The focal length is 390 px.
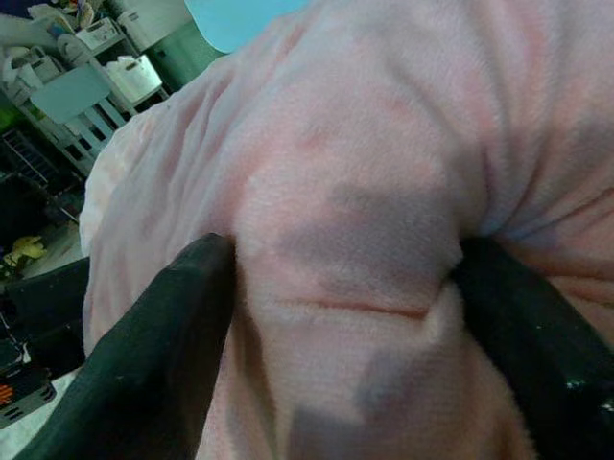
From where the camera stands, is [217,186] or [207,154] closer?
[217,186]

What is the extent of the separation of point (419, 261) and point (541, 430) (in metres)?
0.034

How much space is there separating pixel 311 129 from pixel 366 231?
2.8cm

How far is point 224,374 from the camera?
9.2cm

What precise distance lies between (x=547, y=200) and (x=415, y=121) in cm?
3.6

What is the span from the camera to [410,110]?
3.24 inches

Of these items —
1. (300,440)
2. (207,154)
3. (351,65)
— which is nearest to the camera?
(300,440)

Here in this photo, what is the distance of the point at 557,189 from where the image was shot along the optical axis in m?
0.089

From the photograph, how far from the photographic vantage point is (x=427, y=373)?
0.222ft

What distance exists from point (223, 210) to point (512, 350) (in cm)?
7.1

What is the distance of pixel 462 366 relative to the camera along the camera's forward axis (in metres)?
0.071

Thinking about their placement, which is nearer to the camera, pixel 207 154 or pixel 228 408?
pixel 228 408

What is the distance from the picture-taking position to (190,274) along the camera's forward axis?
0.079m

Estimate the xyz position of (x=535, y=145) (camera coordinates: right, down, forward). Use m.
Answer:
(0.052, -0.019, 0.089)

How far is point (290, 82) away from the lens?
0.101 meters

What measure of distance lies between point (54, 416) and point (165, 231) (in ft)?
0.294

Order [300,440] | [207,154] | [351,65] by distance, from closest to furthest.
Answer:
[300,440]
[351,65]
[207,154]

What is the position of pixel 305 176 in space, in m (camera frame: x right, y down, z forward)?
(-0.001, -0.010, 0.081)

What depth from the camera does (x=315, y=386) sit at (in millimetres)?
71

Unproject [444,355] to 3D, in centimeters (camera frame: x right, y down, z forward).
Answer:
(2.4, 2.3, 6.9)

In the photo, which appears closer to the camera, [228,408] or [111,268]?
[228,408]

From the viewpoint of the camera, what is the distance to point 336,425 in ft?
0.239
